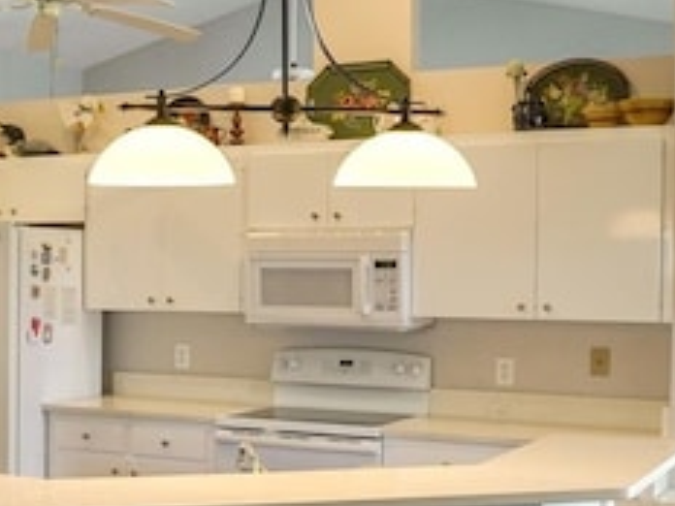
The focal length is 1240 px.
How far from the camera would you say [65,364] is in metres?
5.76

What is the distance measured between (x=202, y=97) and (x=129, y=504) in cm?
359

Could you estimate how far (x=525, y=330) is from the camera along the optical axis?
212 inches

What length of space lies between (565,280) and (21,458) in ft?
8.10

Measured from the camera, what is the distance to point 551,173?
502 cm

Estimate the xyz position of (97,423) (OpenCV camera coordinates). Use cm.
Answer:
(-109, 78, 554)

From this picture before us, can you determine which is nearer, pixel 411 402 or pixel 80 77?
pixel 411 402

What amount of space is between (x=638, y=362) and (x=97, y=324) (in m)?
2.52

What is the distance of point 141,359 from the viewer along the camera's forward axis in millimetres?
6122

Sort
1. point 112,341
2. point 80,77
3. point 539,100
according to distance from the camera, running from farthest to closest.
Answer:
point 80,77 > point 112,341 > point 539,100

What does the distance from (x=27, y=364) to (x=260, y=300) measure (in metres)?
1.10

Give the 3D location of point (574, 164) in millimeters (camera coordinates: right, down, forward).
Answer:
(885, -330, 4997)

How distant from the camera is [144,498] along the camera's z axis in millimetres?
2629

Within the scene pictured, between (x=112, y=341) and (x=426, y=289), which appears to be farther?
(x=112, y=341)

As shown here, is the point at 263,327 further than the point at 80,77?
No

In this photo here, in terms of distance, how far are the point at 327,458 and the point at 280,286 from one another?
0.82m

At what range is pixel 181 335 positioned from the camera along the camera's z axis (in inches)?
238

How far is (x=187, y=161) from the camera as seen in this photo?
3.11 meters

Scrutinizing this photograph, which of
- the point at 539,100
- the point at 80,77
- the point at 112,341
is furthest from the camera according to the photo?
the point at 80,77

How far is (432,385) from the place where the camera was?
5512mm

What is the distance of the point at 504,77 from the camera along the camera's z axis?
5.40 m

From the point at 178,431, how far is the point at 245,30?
4.69m

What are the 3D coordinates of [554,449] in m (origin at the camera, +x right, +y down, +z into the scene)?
(0.60, 0.55, 3.58)
